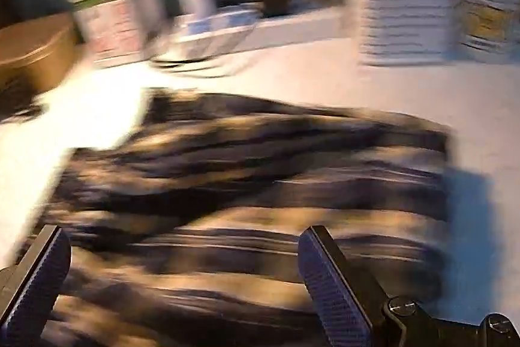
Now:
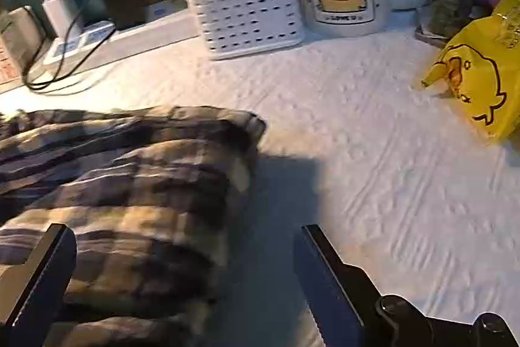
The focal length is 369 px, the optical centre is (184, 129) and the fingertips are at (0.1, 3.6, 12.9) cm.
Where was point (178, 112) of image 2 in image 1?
[387, 118]
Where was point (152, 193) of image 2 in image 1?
[400, 198]
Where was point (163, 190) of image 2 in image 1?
[410, 195]
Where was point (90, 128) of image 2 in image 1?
[315, 123]
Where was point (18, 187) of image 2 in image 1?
[224, 179]
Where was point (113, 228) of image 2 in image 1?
[368, 232]
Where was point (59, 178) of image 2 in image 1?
[275, 173]
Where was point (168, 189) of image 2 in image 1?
[413, 195]
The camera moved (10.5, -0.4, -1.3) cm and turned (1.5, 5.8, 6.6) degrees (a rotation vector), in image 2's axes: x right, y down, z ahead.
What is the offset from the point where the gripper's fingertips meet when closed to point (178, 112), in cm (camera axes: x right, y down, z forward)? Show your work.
Match in image 1: (387, 118)
Lens distortion: too large to triangulate
Depth by eye ≈ 21.6 cm
Right of the camera = (x − centre x) × depth ÷ focal length = (178 − 184) × 21.6 ÷ 369 = -0.4 cm
Down from the camera = (y − centre y) × depth ÷ focal length = (112 − 129) × 21.6 ÷ 369 = -1.0 cm
From the fingertips = (right, down, depth) − fingertips = (-0.4, -1.0, 21.6) − (0.1, 3.6, 12.9) = (-0.5, -4.6, 8.7) cm
Between the fingers? no
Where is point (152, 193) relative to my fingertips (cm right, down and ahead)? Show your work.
Match in image 1: (400, 198)
Lens distortion: too large to triangulate
Depth by eye ≈ 17.4 cm
Right of the camera = (x − centre x) × depth ÷ focal length = (152 − 184) × 17.4 ÷ 369 = -1.5 cm
Down from the camera = (y − centre y) × depth ÷ focal length = (193 − 129) × 17.4 ÷ 369 = 3.0 cm
From the fingertips = (right, down, depth) − fingertips = (-1.5, 3.0, 17.4) − (0.1, 3.6, 12.9) = (-1.6, -0.6, 4.5) cm
Between the fingers? no
